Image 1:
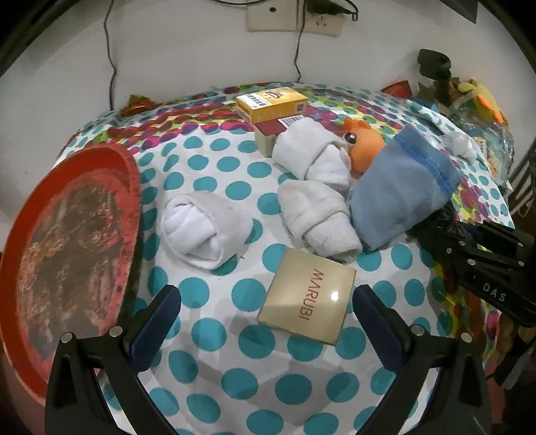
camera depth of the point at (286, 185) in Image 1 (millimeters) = 154
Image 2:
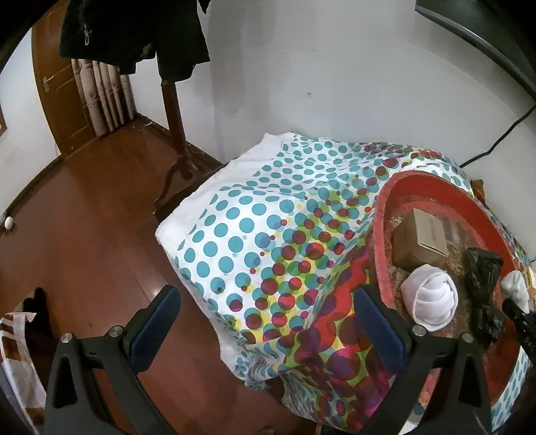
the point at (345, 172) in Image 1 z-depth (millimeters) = 163
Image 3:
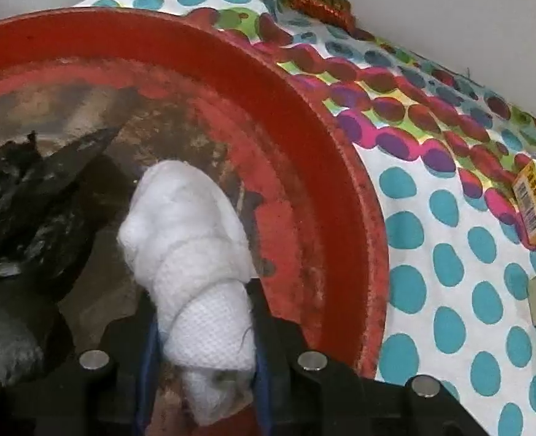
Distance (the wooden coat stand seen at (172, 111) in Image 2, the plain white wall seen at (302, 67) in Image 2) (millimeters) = 510
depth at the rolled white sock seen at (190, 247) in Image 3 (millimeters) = 95
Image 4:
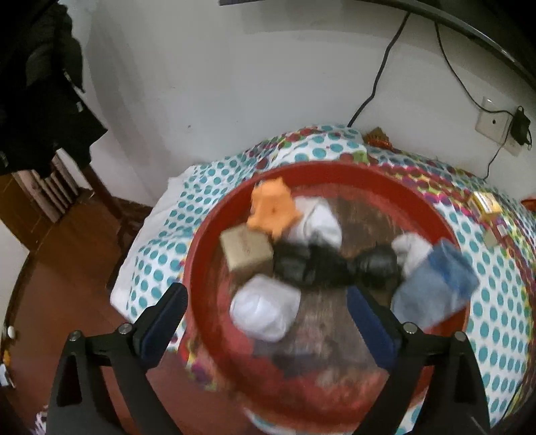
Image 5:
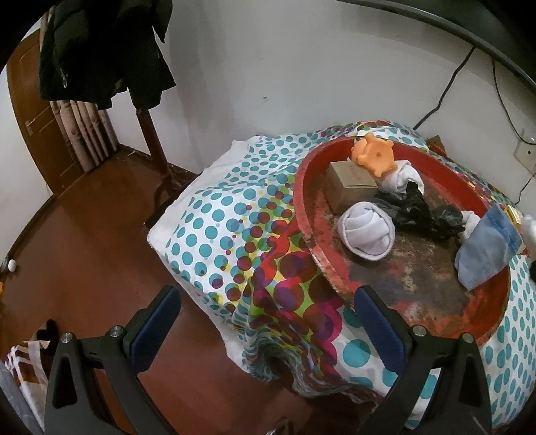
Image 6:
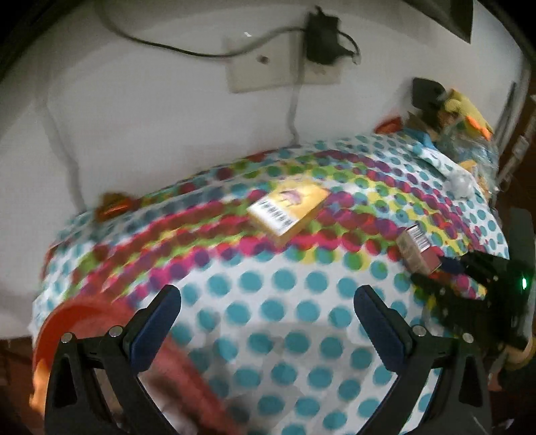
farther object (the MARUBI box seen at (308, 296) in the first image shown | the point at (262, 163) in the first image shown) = point at (262, 163) in the first image shown
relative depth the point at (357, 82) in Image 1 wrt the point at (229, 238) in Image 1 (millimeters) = 200
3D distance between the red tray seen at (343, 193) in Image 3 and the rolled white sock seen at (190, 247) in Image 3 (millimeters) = 90
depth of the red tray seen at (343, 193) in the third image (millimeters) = 165
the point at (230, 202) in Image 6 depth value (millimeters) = 270
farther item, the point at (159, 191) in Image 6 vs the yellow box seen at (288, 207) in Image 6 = point at (159, 191) in Image 6
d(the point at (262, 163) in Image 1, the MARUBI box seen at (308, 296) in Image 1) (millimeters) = 152
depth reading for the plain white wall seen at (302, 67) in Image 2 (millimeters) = 450
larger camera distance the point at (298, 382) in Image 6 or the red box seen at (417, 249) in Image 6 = red box seen at (417, 249) in Image 6
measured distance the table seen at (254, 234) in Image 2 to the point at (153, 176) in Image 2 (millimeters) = 1139
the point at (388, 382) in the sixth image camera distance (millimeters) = 138
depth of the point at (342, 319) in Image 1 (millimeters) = 93
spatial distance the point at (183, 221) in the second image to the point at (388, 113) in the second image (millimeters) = 522
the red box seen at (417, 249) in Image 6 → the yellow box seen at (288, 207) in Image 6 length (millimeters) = 160
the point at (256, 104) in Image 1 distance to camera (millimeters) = 225
